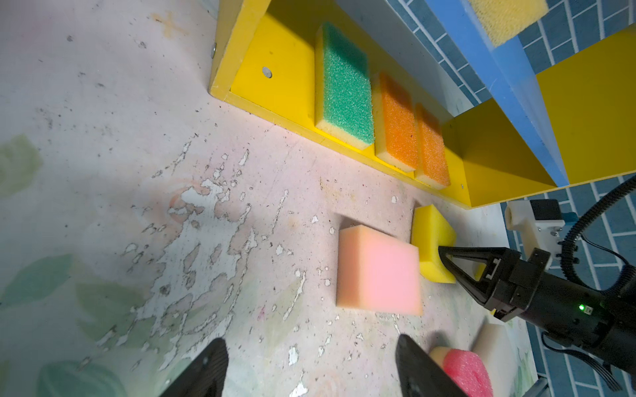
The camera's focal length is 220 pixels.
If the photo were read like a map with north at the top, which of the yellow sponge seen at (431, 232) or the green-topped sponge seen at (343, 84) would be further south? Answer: the yellow sponge
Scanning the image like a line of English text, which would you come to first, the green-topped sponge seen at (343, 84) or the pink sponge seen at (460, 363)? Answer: the green-topped sponge
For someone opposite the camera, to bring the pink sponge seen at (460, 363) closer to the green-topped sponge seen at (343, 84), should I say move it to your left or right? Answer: right
